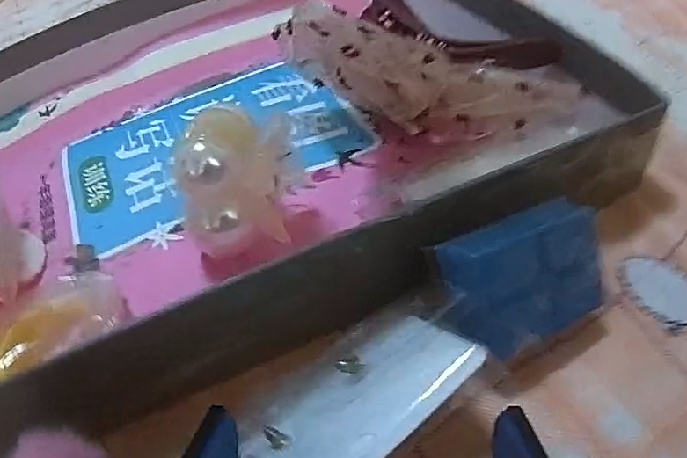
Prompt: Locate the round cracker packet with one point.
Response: I can't find the round cracker packet in this picture.

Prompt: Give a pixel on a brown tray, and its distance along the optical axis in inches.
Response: (274, 292), 4.9 inches

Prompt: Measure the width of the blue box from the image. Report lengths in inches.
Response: The blue box is roughly 1.3 inches across.

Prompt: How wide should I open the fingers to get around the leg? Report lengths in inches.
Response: I can't answer that: there isn't a leg in the photo.

